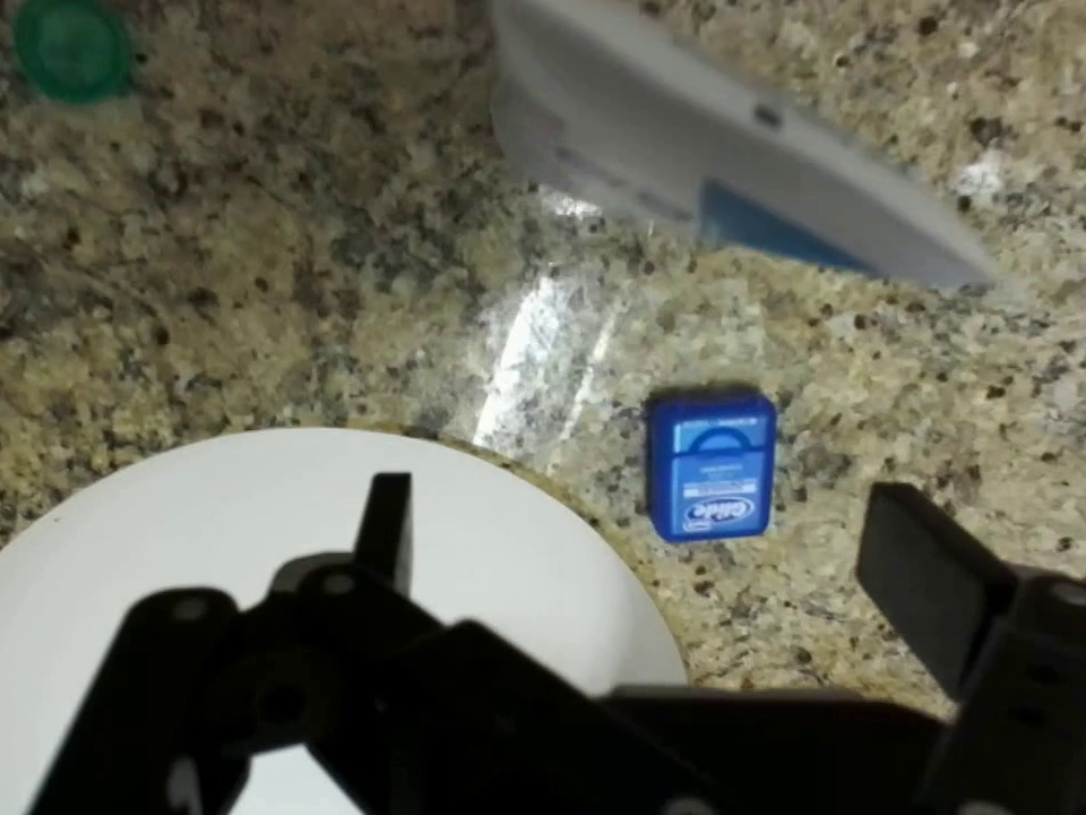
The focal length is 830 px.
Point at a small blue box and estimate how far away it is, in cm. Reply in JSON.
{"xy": [710, 431], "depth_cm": 27.5}
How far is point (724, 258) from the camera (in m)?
0.272
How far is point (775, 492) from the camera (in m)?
0.302
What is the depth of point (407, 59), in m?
0.250
